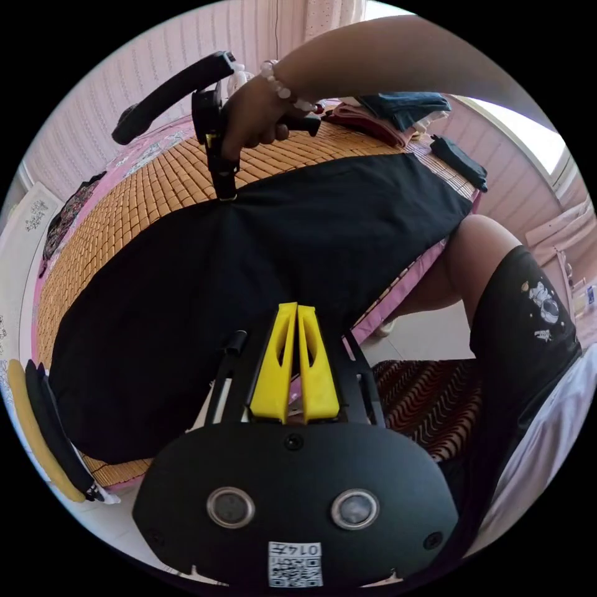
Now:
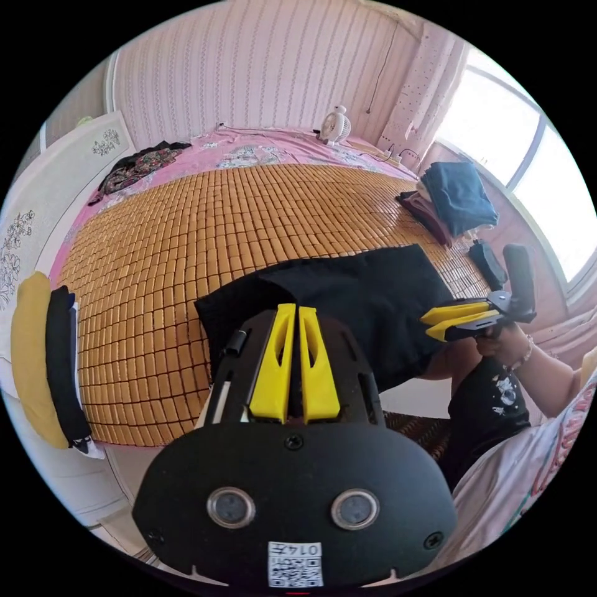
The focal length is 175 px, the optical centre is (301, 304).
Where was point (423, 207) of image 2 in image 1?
[353, 113]
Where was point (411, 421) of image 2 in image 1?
[426, 370]
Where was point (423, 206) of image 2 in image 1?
[352, 112]
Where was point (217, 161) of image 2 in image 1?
[125, 172]
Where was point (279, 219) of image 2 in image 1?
[174, 190]
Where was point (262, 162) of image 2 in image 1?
[165, 149]
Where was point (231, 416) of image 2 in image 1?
on the gripper
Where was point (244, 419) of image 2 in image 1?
on the gripper
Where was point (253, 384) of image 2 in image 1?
on the gripper
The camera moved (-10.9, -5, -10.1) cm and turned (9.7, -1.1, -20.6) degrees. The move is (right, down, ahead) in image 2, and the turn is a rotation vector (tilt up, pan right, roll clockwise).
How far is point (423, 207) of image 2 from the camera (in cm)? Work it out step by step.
In image 1: (353, 113)
Lens distortion: too large to triangulate
Depth: about 46.8 cm
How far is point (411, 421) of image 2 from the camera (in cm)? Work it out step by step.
In image 1: (426, 370)
Lens distortion: too large to triangulate
Depth: about 37.3 cm
